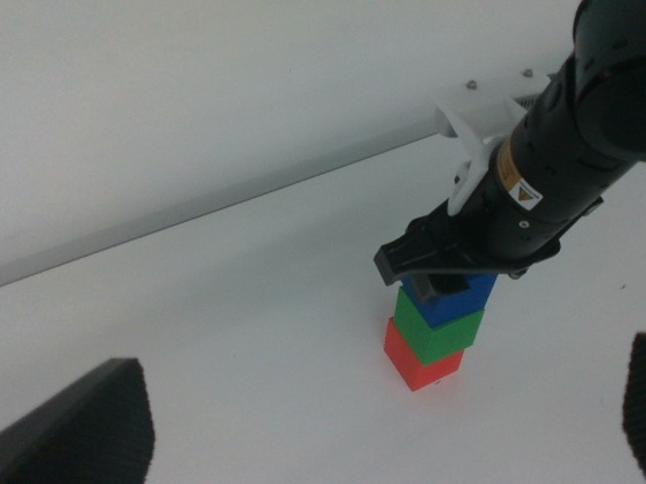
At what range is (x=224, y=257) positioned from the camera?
63.0 centimetres

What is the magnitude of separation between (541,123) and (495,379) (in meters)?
0.31

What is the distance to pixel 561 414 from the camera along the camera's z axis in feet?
1.66

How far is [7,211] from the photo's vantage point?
0.61m

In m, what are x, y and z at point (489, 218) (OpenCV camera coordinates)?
(0.092, -0.013, 0.332)

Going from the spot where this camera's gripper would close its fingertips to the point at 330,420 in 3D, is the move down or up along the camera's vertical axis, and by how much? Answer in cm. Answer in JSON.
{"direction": "down", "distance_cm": 11.9}

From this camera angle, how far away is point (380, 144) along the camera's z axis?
2.631 feet

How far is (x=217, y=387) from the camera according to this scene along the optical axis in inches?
20.77

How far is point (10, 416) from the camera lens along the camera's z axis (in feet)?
1.68

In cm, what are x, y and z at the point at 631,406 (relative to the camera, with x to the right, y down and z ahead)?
(5.8, 3.1, 11.2)

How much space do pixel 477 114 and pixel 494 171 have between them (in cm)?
4.2

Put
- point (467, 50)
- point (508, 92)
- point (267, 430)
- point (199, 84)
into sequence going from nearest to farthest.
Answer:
1. point (508, 92)
2. point (267, 430)
3. point (199, 84)
4. point (467, 50)

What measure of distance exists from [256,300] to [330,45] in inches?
11.21

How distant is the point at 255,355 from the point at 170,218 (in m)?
0.25

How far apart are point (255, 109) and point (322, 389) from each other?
0.32 meters

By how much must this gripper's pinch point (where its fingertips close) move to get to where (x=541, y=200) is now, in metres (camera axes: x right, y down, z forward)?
(0.096, -0.050, 0.177)

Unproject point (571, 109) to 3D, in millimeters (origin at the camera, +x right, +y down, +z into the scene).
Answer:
(106, -57, 254)

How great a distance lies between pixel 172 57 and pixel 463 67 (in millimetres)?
370

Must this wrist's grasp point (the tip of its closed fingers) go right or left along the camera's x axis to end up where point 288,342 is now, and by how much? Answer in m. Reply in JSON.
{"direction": "left", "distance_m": 0.043}

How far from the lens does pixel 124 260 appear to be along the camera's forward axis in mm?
625

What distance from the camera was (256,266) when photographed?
0.62 m

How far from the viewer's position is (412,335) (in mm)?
485

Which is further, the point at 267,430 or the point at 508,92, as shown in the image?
the point at 267,430

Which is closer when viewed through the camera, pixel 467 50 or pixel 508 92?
pixel 508 92

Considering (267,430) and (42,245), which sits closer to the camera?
(267,430)

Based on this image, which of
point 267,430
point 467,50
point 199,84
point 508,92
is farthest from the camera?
point 467,50

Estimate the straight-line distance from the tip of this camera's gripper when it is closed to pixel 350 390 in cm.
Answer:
41.8
